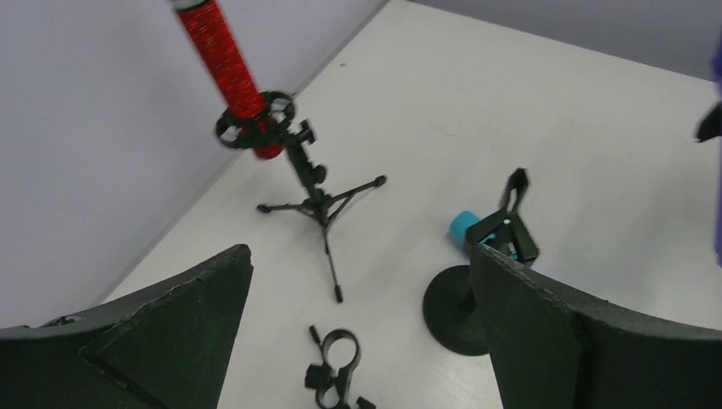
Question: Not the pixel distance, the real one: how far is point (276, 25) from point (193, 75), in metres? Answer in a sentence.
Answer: The real-world distance between point (276, 25) and point (193, 75) is approximately 0.172 m.

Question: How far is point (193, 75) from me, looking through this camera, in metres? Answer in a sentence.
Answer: From the viewpoint of this photo, point (193, 75) is 0.515 m away.

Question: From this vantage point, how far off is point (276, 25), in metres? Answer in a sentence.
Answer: Relative to the camera, point (276, 25) sits at a depth of 0.598 m.

